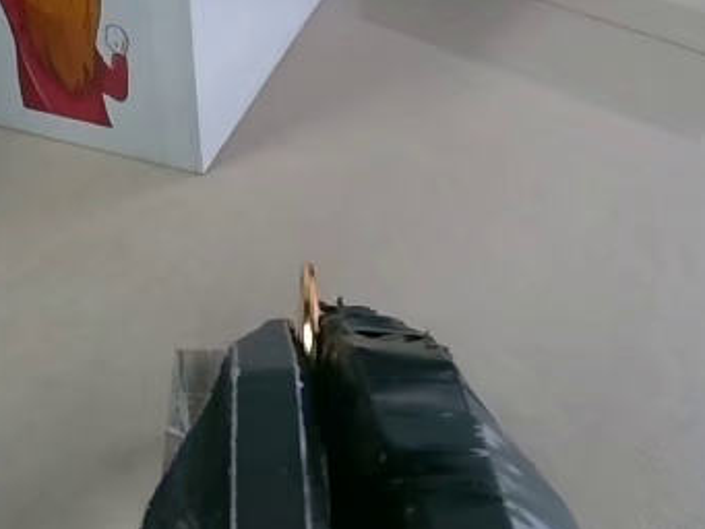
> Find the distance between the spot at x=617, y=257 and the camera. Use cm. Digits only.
15
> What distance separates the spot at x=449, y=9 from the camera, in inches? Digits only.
9
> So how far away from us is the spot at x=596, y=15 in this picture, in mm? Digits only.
220
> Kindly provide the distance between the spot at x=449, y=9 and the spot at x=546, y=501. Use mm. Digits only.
175
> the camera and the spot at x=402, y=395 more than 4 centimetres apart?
yes
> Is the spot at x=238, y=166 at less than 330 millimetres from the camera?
yes
